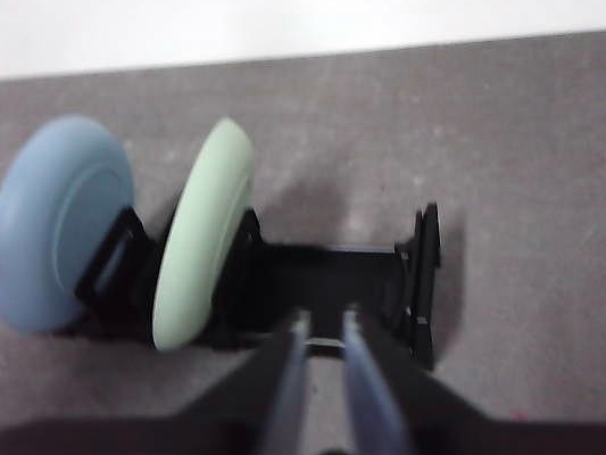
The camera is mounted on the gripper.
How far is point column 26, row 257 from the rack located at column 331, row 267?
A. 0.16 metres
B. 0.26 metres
B
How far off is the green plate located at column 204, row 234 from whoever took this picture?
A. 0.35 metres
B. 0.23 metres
A
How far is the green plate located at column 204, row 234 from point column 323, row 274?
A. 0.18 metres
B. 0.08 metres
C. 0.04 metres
A
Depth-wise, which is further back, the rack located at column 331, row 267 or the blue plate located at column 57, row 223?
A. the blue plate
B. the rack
B
